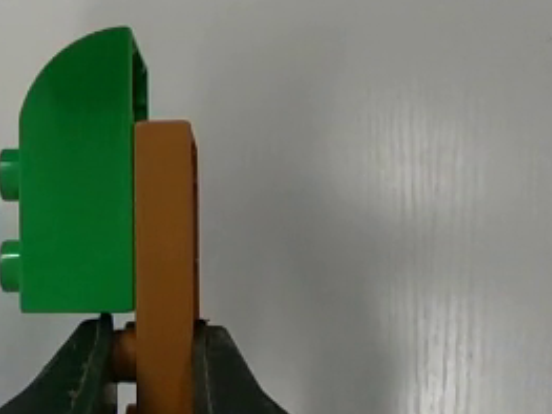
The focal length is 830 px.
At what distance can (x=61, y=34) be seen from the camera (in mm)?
441

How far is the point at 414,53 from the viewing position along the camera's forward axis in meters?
0.387

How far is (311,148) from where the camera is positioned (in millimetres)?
381

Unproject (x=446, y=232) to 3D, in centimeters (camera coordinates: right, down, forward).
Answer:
(7.0, 1.1, 35.2)

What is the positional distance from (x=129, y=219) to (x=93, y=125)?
0.018 m

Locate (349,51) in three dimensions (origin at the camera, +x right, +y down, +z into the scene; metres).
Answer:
(0.033, -0.072, 0.395)

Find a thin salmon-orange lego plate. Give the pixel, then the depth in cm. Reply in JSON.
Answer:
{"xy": [168, 263], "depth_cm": 13.4}

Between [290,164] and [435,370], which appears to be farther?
[290,164]

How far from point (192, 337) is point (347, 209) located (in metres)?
0.238

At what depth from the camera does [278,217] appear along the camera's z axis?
37.2 cm

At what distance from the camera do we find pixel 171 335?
0.133 metres

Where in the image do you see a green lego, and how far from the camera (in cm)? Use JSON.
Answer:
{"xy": [78, 190], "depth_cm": 13.7}

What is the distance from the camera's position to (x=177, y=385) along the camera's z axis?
5.18 inches

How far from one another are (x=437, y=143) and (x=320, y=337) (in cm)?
9.9

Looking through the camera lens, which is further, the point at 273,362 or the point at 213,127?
the point at 213,127

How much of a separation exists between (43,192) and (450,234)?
0.241 metres

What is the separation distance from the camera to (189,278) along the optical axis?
134 mm

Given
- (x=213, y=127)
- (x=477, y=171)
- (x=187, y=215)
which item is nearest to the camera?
(x=187, y=215)

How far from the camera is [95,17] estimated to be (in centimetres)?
43.9
